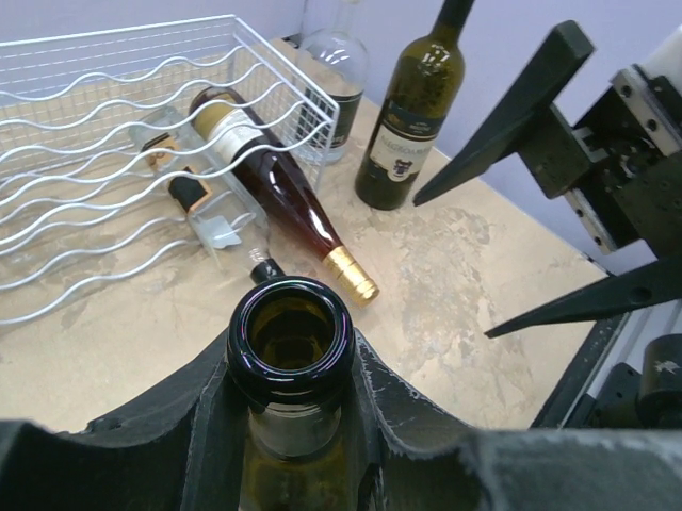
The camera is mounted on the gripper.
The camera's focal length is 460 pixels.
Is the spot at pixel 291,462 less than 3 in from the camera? no
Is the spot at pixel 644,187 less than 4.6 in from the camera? no
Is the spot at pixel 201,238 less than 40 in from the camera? yes
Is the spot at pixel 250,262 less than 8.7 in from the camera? no
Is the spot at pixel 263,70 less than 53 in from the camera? yes
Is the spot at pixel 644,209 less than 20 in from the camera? yes
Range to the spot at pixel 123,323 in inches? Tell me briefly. Depth: 17 in.
